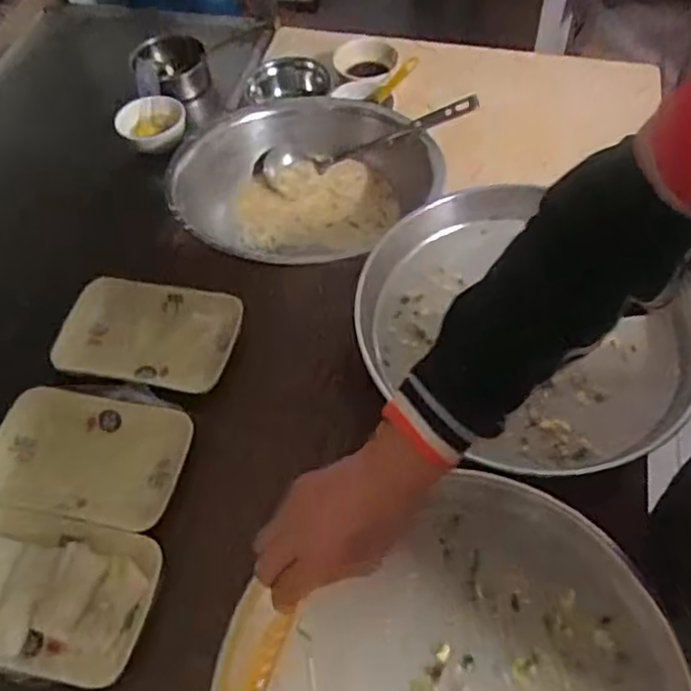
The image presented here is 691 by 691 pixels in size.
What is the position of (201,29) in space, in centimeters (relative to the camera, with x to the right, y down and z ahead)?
(-26.6, -58.4, 123.7)

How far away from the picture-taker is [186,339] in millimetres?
726

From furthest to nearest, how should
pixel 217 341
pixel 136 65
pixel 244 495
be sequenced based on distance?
pixel 136 65 → pixel 217 341 → pixel 244 495

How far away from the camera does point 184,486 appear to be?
64.3 cm

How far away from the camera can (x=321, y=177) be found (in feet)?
3.349

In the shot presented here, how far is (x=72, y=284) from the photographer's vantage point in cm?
101.8

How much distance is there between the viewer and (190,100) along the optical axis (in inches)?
45.72

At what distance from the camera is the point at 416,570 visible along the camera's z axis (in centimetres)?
60.5

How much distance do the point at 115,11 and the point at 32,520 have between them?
0.961 m

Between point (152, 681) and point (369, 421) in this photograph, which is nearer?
point (152, 681)

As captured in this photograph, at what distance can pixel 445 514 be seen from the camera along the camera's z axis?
0.619 metres

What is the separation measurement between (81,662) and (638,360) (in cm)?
56.5

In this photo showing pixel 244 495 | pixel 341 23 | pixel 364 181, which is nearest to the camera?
pixel 244 495

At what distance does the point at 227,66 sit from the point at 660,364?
2.933 feet

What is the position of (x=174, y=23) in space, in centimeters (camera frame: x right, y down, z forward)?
(-31.3, -58.8, 122.2)

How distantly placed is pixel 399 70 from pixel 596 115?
0.338 meters

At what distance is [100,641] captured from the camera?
0.573 meters

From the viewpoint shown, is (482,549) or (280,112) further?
(280,112)

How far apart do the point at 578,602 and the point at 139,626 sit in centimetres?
36.4

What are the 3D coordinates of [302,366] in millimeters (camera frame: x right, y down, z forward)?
(-46, 21, 724)

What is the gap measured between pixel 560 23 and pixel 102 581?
5.260 ft

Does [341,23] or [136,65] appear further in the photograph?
[341,23]

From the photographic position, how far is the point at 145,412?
67.6cm
